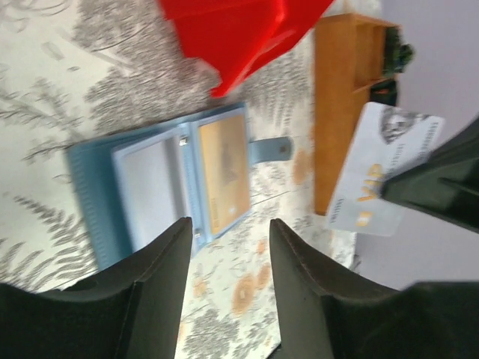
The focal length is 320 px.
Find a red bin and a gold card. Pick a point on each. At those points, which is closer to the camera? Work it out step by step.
Red bin: at (235, 33), depth ≈ 17.6 cm
Gold card: at (221, 134), depth ≈ 24.2 cm
Comparison: 17.6 < 24.2
Closer to the camera: red bin
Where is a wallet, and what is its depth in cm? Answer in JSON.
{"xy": [162, 172], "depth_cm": 19.3}
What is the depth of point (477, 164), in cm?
20.2
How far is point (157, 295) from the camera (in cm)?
7.8
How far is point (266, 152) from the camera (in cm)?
29.6
